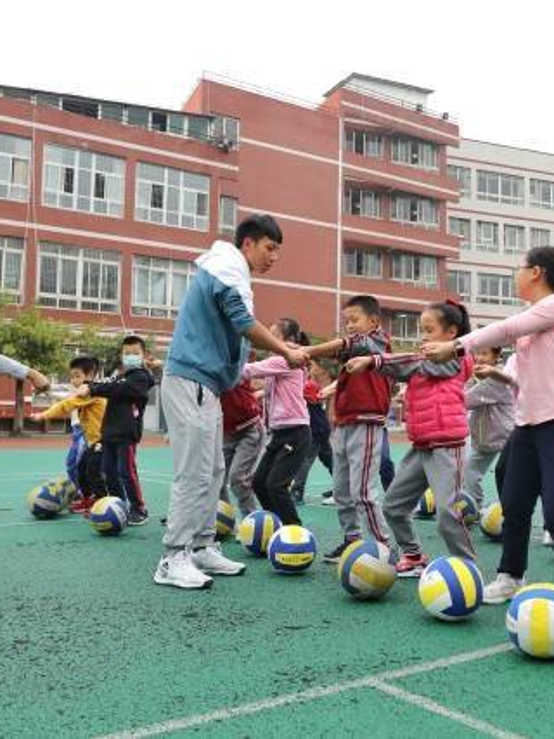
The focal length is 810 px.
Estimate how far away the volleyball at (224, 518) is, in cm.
697.7
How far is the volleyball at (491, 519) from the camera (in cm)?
718.0
